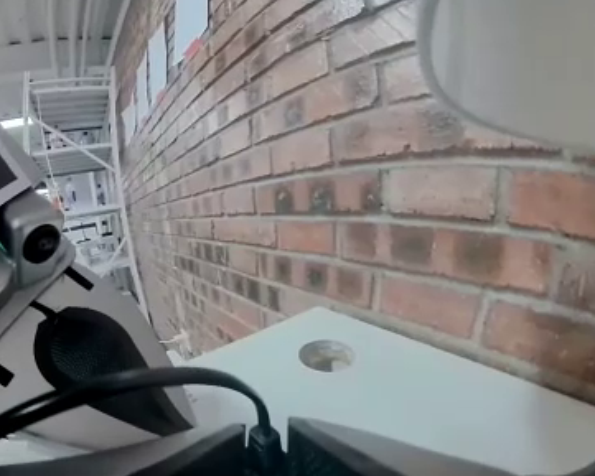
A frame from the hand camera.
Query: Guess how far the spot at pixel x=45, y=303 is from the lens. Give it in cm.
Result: 7.0 centimeters
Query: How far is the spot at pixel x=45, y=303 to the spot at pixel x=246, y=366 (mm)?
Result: 186 millimeters
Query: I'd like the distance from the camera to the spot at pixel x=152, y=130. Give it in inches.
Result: 34.1 inches
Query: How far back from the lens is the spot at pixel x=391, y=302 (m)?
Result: 0.281 meters
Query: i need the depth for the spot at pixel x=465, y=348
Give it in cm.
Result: 21.8 centimeters
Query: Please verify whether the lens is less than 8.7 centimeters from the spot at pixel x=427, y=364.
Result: no
